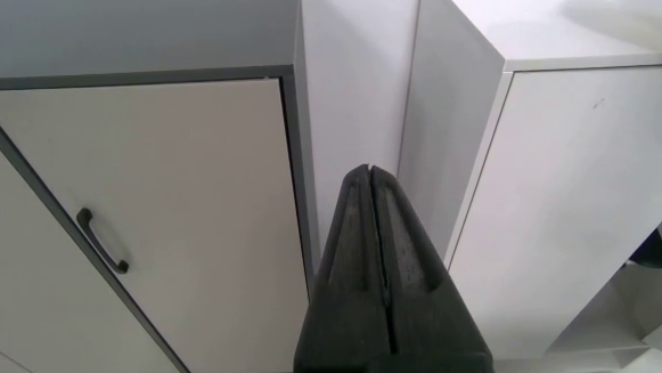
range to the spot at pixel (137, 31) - 0.377 metres
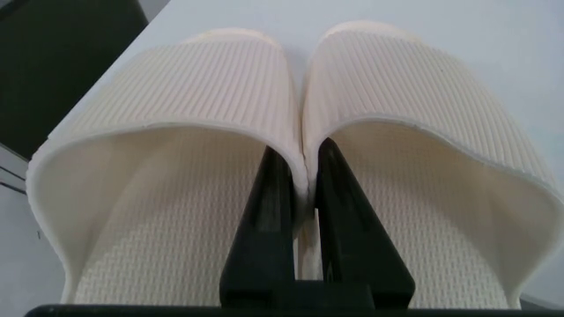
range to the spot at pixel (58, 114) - 0.458 metres
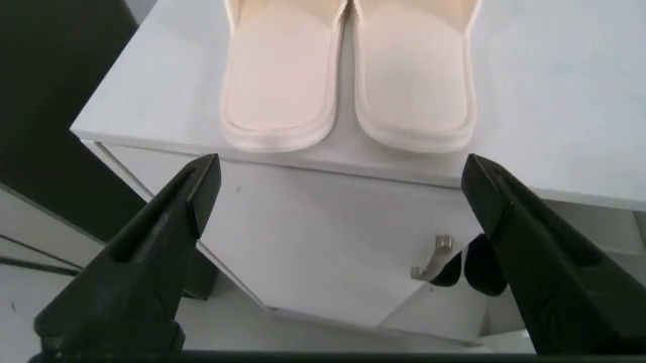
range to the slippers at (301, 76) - 0.294 metres
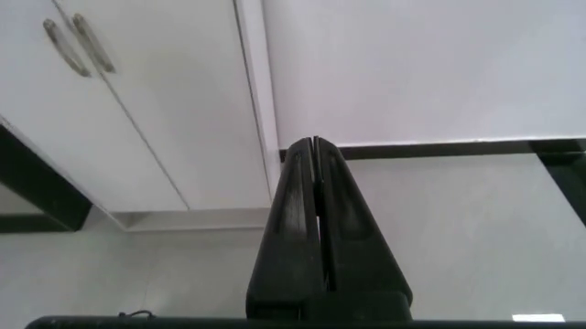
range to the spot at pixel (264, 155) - 0.831 metres
